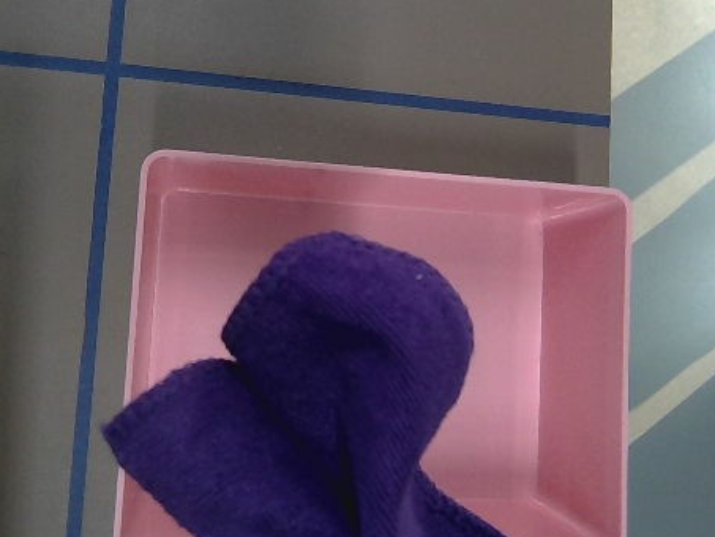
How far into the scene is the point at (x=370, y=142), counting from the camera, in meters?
0.561
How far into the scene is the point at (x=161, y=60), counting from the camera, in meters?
0.523
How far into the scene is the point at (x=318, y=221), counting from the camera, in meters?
0.546
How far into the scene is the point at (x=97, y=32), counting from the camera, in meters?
0.512
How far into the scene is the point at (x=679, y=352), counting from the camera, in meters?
1.508
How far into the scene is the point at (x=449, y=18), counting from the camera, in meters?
0.578
